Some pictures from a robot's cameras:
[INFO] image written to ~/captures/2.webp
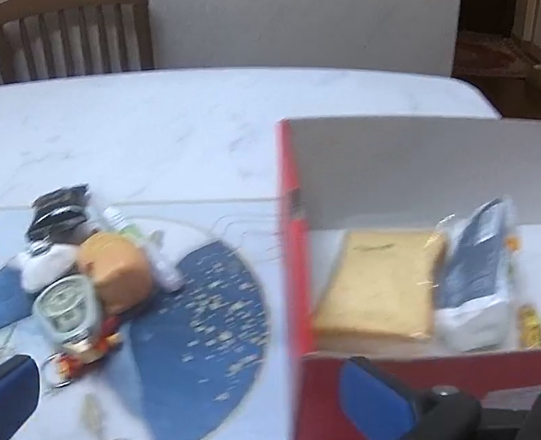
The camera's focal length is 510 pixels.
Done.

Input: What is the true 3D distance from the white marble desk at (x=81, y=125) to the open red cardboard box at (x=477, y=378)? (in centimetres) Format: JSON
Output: {"estimate_cm": 52.5}
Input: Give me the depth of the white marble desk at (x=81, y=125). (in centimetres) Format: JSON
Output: {"estimate_cm": 58.3}
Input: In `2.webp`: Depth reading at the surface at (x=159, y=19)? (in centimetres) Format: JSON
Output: {"estimate_cm": 125.1}
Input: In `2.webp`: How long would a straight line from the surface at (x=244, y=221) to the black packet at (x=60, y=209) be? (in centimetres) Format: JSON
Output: {"estimate_cm": 16.0}
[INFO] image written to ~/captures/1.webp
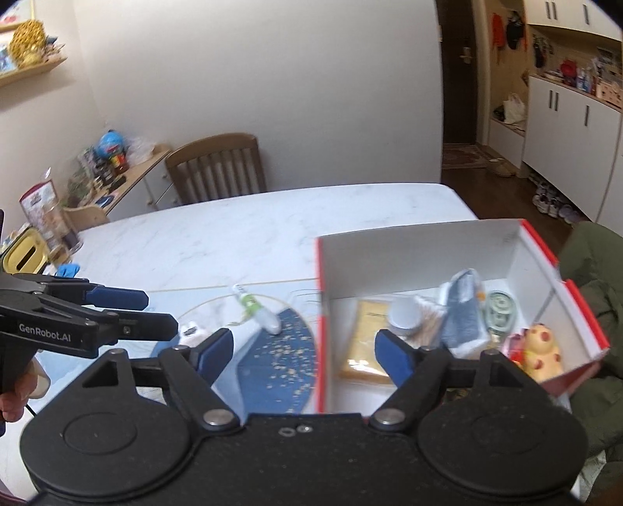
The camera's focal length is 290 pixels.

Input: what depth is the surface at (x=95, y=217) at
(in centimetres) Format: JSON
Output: {"estimate_cm": 74.9}
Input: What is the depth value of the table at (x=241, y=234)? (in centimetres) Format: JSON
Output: {"estimate_cm": 55.5}
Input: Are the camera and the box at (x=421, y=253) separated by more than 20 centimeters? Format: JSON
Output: {"estimate": true}
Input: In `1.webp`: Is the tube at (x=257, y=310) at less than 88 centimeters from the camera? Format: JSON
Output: {"estimate": true}
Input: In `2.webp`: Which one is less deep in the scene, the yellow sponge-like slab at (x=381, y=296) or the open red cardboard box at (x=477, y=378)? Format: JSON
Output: {"estimate": "open red cardboard box"}
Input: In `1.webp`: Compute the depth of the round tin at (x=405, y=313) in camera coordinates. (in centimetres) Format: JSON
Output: {"estimate_cm": 28.1}
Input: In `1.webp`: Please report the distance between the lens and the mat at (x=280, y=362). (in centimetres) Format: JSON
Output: {"estimate_cm": 33.3}
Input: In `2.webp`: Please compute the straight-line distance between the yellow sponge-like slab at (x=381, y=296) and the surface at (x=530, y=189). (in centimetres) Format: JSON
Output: {"estimate_cm": 19.4}
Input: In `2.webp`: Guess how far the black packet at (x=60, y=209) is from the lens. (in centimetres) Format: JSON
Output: {"estimate_cm": 41.0}
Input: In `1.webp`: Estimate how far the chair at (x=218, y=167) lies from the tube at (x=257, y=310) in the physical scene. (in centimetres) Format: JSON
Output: {"estimate_cm": 104.6}
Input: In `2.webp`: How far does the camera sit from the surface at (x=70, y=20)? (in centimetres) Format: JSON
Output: {"estimate_cm": 118.8}
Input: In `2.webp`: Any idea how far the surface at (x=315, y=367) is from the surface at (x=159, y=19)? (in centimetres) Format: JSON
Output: {"estimate_cm": 123.5}
